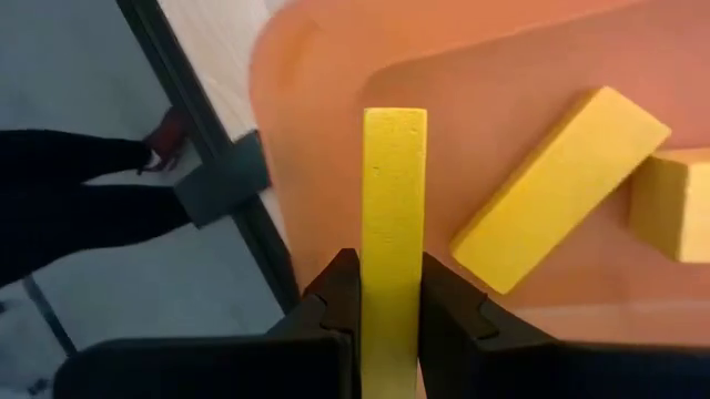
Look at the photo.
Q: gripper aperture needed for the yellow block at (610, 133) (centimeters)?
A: 2.7 cm
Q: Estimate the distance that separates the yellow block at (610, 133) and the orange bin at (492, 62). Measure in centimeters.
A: 4.8 cm
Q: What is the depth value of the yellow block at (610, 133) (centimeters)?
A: 11.8 cm
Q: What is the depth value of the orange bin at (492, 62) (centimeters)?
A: 13.6 cm
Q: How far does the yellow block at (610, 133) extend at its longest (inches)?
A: 3.1 in
